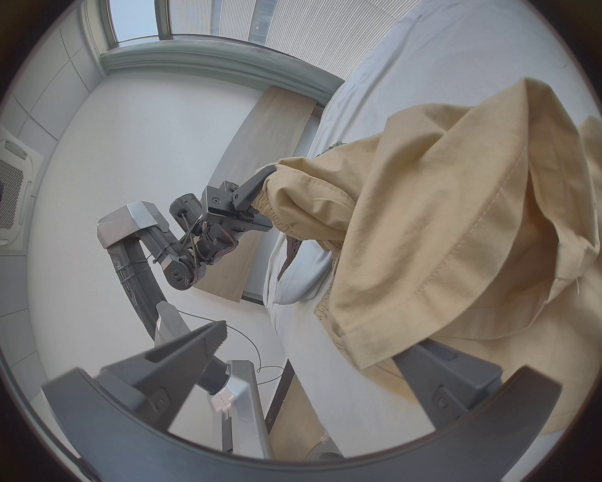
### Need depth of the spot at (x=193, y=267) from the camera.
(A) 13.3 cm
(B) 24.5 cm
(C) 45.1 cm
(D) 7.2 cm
(B)

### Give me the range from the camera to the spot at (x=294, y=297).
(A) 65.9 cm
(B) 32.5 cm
(B)

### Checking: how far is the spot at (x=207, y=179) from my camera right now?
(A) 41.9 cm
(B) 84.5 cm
(B)

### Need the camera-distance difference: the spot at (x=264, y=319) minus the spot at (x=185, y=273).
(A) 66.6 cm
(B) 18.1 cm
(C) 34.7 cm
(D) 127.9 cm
(A)

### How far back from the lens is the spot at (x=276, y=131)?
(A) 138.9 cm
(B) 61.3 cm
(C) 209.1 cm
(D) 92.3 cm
(D)

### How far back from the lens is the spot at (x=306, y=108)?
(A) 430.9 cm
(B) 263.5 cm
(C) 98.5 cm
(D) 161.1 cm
(C)

